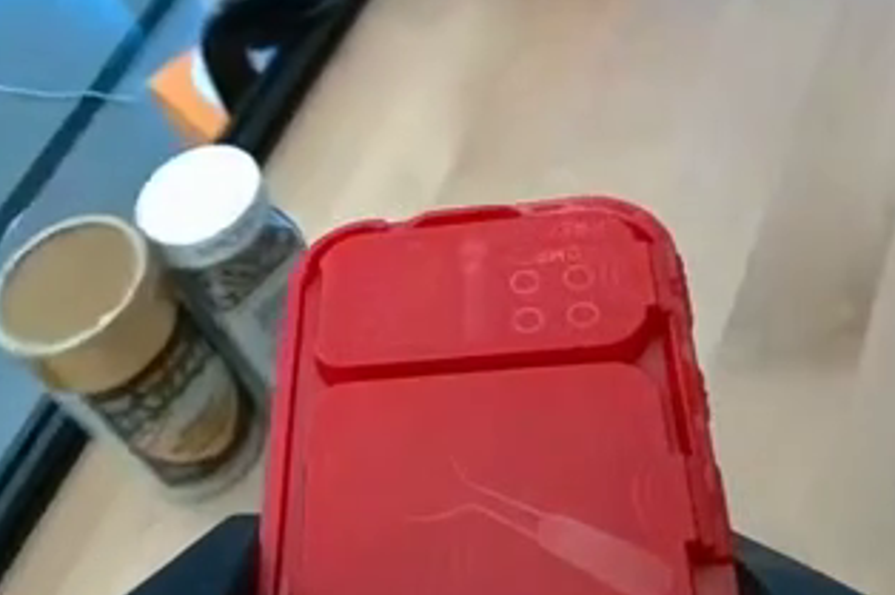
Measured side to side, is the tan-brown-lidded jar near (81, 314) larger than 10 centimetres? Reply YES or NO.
NO
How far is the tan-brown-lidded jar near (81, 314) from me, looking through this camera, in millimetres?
The camera is 306 millimetres from the tan-brown-lidded jar near (81, 314).
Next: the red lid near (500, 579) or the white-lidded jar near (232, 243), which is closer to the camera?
The red lid is nearer the lens.
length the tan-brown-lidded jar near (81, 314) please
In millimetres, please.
That's around 119 millimetres.
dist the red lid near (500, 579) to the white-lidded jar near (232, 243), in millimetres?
Around 240 millimetres, point to point.
